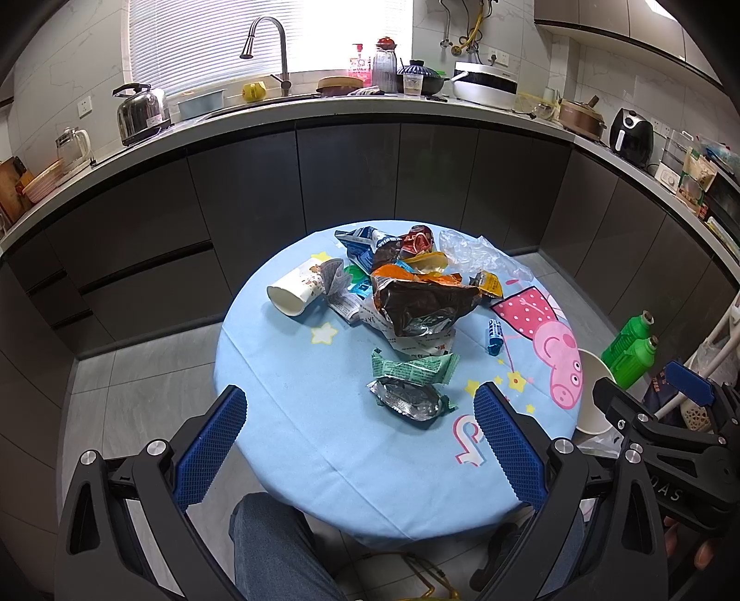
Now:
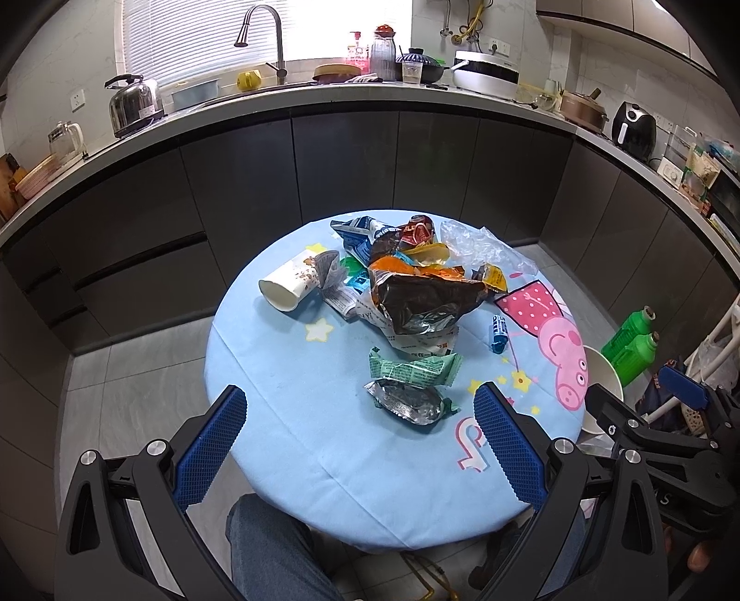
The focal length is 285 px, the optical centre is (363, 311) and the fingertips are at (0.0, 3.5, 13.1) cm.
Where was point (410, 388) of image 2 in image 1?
[410, 386]
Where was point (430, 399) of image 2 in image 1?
[429, 397]
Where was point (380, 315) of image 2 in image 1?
[381, 319]
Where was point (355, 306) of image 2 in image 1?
[359, 311]
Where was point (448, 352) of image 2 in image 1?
[445, 353]
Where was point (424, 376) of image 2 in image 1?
[422, 374]
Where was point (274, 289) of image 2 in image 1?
[282, 295]
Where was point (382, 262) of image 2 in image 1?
[384, 269]
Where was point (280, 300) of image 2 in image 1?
[288, 305]
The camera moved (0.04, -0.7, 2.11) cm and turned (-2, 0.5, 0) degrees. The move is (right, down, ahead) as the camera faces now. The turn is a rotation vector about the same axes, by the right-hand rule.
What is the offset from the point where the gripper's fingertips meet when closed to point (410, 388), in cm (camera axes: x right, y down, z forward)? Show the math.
In image 1: (410, 386)
Lens distortion: too large to triangulate
Depth by eye ≈ 28.2 cm
Right of the camera ≈ 4.9 cm
Down from the camera ≈ 7.9 cm
Offset = (right, down, depth) − fingertips = (4.9, 7.9, 28.2) − (0.0, 3.5, 13.1) = (4.9, 4.4, 15.1) cm
If I closed now, would that point be between the fingertips? no
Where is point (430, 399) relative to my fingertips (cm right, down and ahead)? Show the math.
In image 1: (429, 397)
Lens distortion: small
With the camera's turn undone = (429, 397) rotated by (2, -0.5, 0) degrees = (426, 386)
Disparity in y = 386 − 399 = -13 px
Pixels from centre = 386 − 311 = 75 px
Depth = (focal length × move down − pixels from centre × move ahead) / disparity = (285 × (-0.7) − 75 × 2.11) / (-13) = (-199.5 − 158.25) / (-13) = -357.75 / (-13) = 27.5 cm
Right of the camera ≈ 6.9 cm
Down from the camera ≈ 9.0 cm
Offset = (right, down, depth) − fingertips = (6.9, 9.0, 27.5) − (0.0, 3.5, 13.1) = (6.9, 5.5, 14.4) cm
If I closed now, would that point be between the fingertips? no
